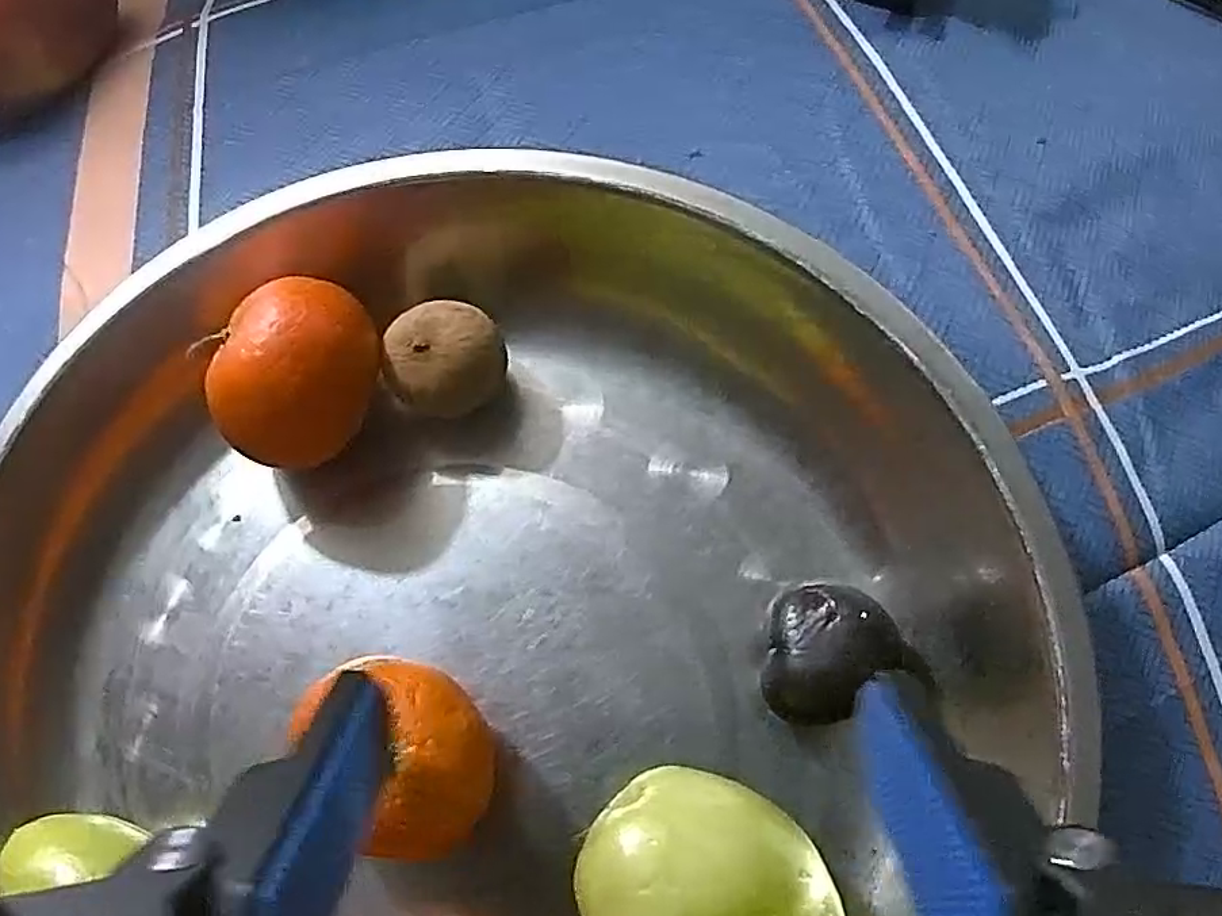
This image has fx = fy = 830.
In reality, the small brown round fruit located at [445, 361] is 25 mm wide.
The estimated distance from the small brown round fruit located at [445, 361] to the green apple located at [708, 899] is 110 mm.
